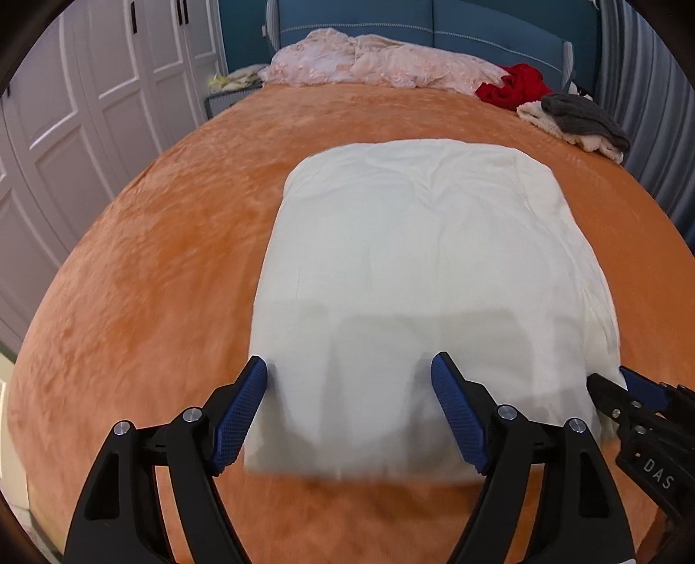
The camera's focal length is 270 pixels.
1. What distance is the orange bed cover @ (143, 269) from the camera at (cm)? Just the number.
26
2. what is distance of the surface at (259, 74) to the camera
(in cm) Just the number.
108
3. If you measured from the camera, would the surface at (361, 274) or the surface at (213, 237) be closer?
surface at (361, 274)
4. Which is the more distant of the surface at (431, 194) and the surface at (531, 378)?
surface at (431, 194)
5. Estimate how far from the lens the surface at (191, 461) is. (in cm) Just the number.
5
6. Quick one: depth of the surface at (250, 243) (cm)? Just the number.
28
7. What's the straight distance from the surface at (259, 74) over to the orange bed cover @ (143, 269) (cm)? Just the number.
146
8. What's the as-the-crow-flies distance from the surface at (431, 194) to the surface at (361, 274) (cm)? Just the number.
8
